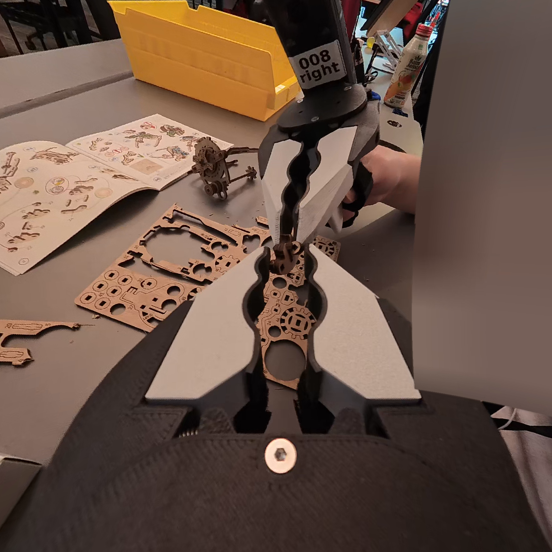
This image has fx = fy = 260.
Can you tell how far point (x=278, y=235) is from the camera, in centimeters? Around 15.8 cm
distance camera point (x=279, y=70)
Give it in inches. Around 22.4 in
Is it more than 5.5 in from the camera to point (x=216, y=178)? Yes
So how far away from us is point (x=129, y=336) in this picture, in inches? Around 7.8 in
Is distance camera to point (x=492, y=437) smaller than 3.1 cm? No
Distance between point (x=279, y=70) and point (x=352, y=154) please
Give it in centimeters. Around 55.1 cm
